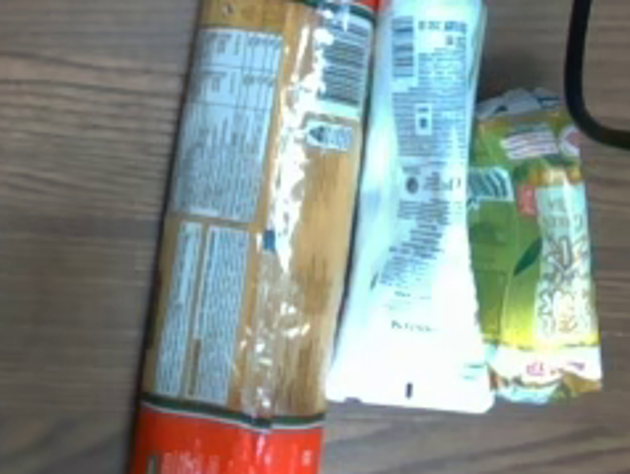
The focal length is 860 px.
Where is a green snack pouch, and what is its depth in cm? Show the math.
Pixel: (533, 250)
Edges: (514, 91), (545, 402)
Size in the image = √((545 − 514)² + (402 − 91)²) = 313 px
Real size ≈ 13.9 cm
Distance = focal length × real size / size in the image = 860 × 13.9 / 313 = 38.2 cm
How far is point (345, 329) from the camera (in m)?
0.389
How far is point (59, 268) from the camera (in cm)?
38.5
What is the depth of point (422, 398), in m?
0.388
